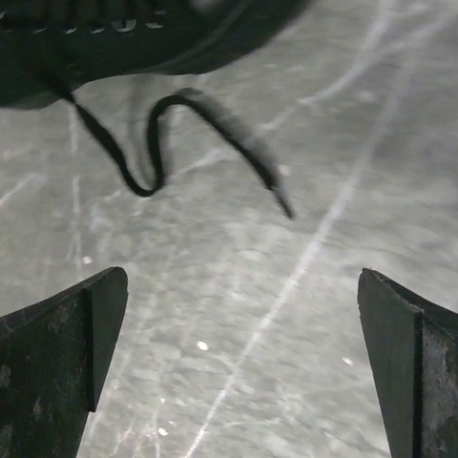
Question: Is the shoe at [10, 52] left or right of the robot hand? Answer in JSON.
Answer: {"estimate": "left"}

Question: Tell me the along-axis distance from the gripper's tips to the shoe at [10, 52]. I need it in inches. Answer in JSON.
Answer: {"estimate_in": 4.7}

